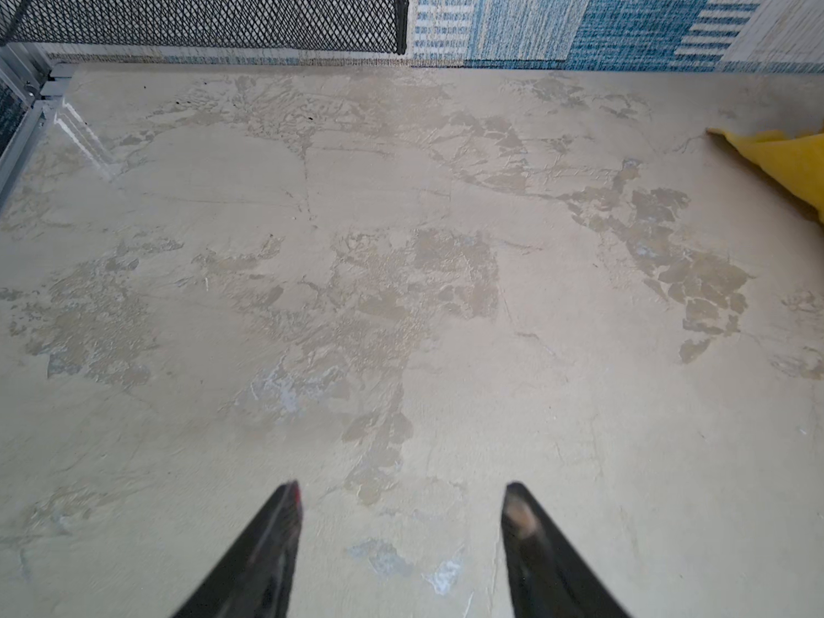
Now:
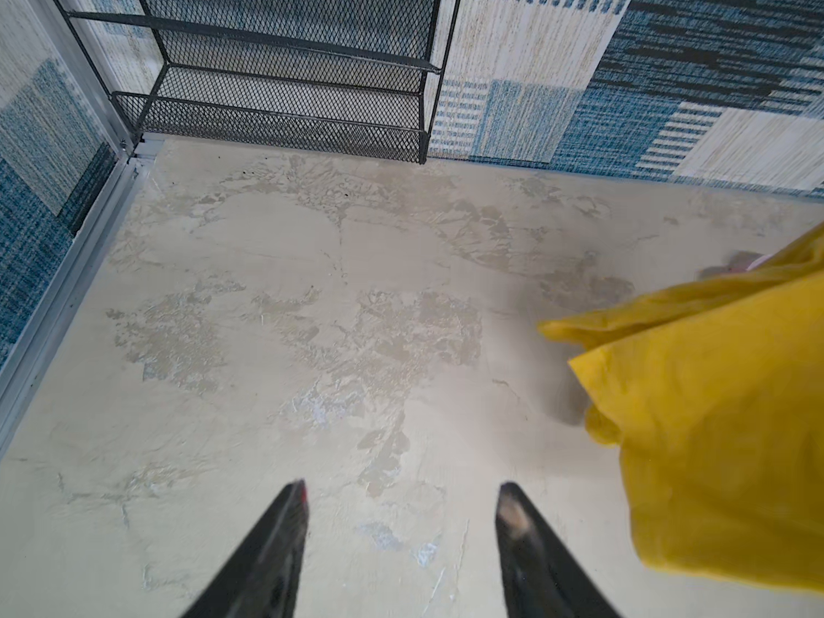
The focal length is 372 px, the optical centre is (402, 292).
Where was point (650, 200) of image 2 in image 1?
[697, 93]
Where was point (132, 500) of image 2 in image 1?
[34, 541]
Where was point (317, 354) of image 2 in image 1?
[282, 321]
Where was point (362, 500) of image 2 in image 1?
[353, 511]
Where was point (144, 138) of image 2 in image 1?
[52, 76]
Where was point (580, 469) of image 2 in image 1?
[644, 440]
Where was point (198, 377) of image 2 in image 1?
[122, 366]
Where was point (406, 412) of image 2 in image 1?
[405, 387]
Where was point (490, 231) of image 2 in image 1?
[498, 146]
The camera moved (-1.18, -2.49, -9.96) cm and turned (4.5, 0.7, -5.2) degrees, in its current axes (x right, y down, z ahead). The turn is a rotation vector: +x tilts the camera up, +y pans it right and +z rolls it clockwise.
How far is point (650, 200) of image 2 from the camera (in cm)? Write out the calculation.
In image 1: (697, 93)
Lens distortion: small, but non-square pixels can throw off triangulation
Depth ≈ 56.3 cm
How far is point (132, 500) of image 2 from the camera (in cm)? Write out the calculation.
In image 1: (34, 541)
Lens distortion: small, but non-square pixels can throw off triangulation
Depth ≈ 30.7 cm
